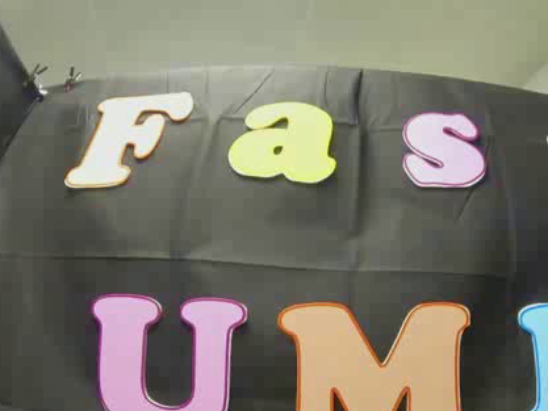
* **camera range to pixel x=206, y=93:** 101 centimeters
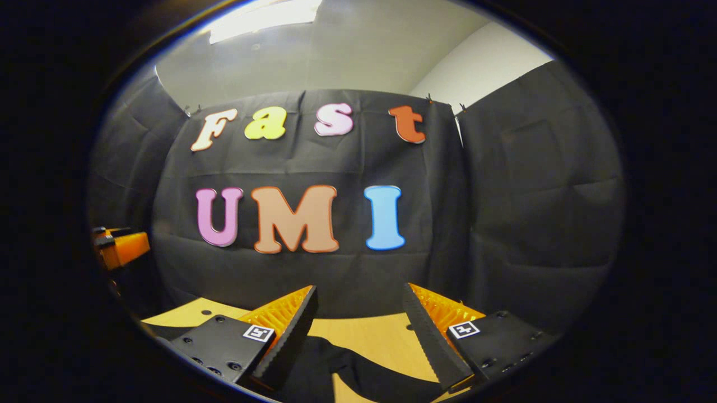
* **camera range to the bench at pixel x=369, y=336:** 53 centimeters
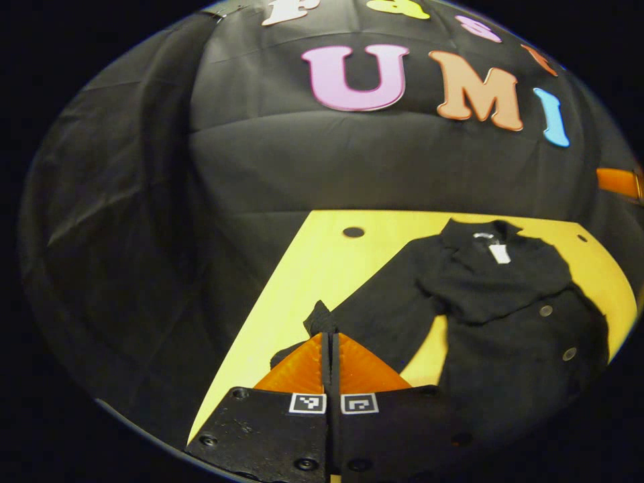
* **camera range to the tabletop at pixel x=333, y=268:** 38 centimeters
